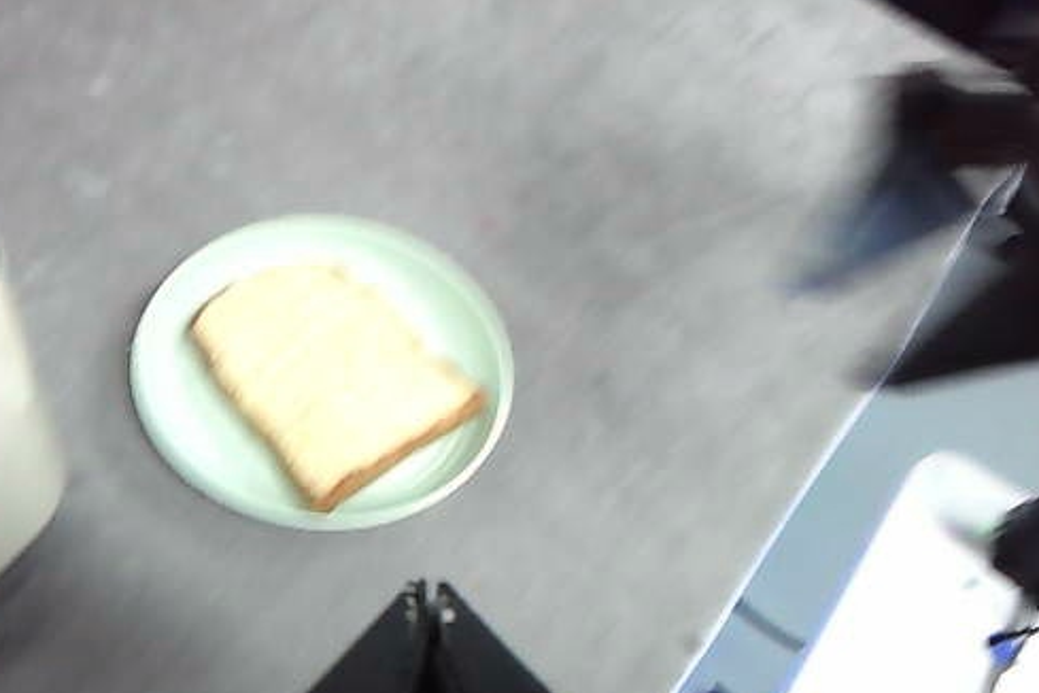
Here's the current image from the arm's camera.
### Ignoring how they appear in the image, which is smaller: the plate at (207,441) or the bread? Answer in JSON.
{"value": "bread"}

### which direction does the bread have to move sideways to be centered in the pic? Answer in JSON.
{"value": "right"}

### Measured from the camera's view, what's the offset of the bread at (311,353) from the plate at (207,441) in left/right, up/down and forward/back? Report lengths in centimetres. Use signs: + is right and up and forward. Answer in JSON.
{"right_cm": 5.0, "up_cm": 4.7, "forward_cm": 3.0}

